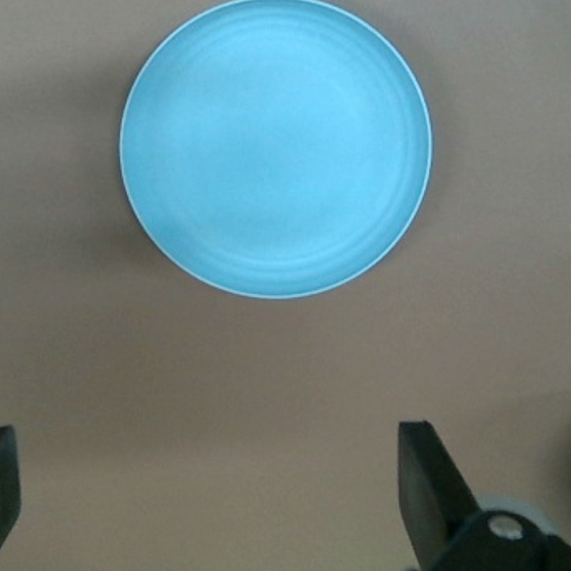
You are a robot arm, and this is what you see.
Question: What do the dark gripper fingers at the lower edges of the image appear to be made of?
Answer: Black plastic or rubber

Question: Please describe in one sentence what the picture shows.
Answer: A round, light blue plate rests on a plain brownish surface, with the dark fingers of a gripper visible at the lower edges of the view.

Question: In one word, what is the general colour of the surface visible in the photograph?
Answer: Brown

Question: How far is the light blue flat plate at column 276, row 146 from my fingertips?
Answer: 0.287 m.

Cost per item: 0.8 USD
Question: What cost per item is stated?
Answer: 0.8 USD

